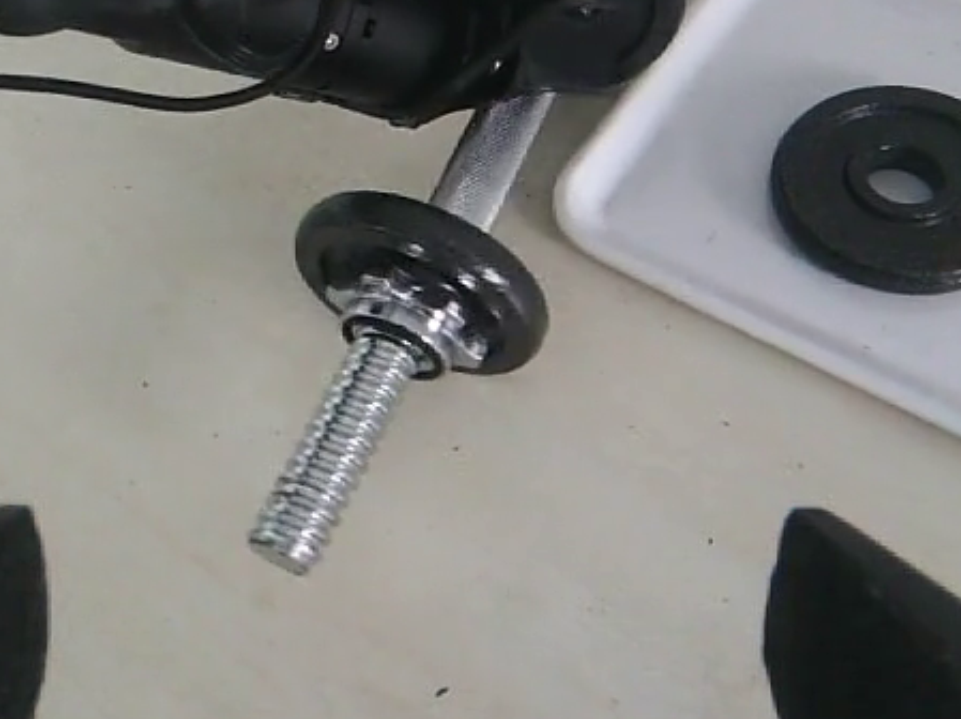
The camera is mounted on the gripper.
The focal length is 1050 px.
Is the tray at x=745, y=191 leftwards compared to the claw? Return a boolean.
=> False
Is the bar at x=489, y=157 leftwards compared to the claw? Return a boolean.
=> False
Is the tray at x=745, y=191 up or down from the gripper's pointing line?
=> Down.
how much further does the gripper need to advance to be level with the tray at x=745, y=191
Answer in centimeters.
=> About 31.8 centimeters.
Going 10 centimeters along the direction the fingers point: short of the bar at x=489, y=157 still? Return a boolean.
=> True
